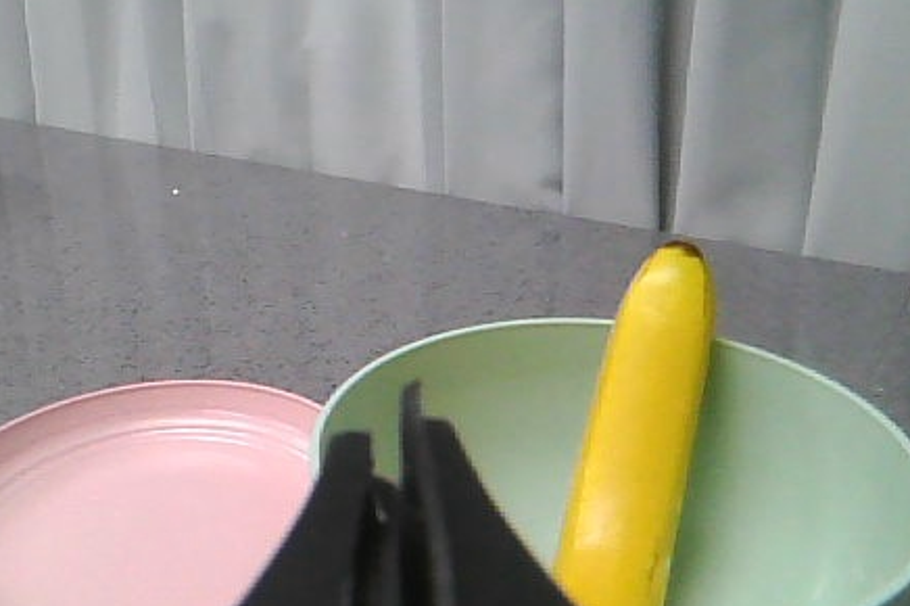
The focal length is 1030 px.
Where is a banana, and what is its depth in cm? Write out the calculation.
Pixel: (620, 525)
Edges: (586, 427), (691, 447)
Size in pixels = sqrt((691 - 586)^2 + (447 - 427)^2) = 107 px
True size ≈ 3.8 cm
Distance = focal length * true size / size in pixels = 1030 * 3.8 / 107 = 36.6 cm
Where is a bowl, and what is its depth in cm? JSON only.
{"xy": [810, 508], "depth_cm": 37.9}
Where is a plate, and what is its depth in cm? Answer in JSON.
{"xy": [97, 531], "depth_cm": 46.3}
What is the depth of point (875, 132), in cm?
72.6
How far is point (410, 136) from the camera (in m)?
0.946
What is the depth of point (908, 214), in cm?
73.2
